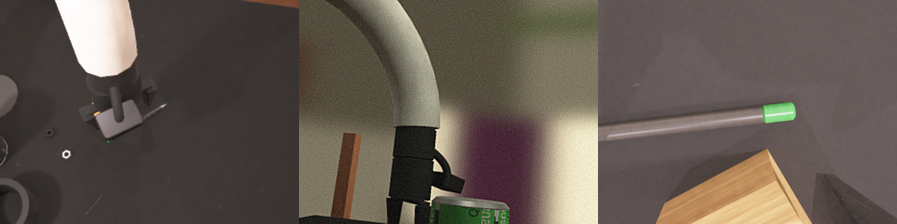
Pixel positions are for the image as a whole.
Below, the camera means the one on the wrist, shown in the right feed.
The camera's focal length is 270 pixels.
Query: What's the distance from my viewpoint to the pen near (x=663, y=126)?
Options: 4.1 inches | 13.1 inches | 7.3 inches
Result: 4.1 inches
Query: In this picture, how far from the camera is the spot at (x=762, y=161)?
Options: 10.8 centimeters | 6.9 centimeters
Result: 10.8 centimeters
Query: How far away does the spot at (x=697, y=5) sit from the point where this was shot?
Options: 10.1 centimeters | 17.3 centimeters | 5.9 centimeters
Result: 10.1 centimeters
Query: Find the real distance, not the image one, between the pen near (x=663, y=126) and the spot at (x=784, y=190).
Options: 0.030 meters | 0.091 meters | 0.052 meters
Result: 0.052 meters
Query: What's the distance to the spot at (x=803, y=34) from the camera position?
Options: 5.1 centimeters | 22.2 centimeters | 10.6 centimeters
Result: 10.6 centimeters
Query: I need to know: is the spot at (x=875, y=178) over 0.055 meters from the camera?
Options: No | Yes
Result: Yes
